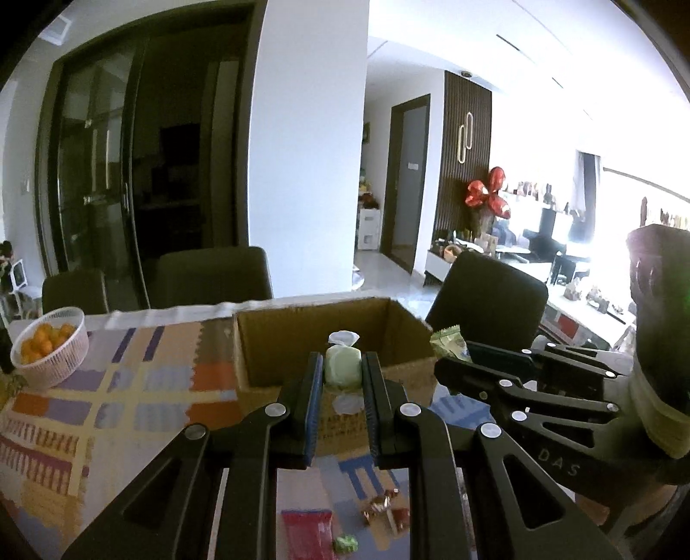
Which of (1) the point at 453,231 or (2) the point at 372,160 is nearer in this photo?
(1) the point at 453,231

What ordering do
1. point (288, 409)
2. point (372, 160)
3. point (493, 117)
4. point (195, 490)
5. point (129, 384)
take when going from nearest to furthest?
point (195, 490)
point (288, 409)
point (129, 384)
point (493, 117)
point (372, 160)

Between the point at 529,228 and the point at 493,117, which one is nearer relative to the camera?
the point at 493,117

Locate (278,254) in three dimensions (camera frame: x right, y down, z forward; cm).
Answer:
(-35.0, -21.5, 143.5)

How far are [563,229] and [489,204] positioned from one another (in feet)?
5.29

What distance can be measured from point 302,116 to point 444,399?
4.518 ft

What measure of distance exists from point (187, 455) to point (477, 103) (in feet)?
10.49

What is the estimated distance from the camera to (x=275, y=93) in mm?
1041

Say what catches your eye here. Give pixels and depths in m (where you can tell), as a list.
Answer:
- basket (56, 358)
- patterned table (108, 405)
- pale green wrapped candy (343, 366): 0.126 m

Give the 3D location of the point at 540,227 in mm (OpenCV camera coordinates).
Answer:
(2862, -942, 2949)

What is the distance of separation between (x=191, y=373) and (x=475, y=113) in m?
3.09

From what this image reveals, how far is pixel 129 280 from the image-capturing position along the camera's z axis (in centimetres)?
131.3

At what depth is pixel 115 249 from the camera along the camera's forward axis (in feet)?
3.94

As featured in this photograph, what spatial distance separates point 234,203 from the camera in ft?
4.19

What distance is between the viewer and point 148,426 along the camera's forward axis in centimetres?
29.0

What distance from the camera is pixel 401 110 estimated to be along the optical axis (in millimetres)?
2870

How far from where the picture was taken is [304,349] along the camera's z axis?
1.276ft

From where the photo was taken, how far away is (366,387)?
0.10 metres
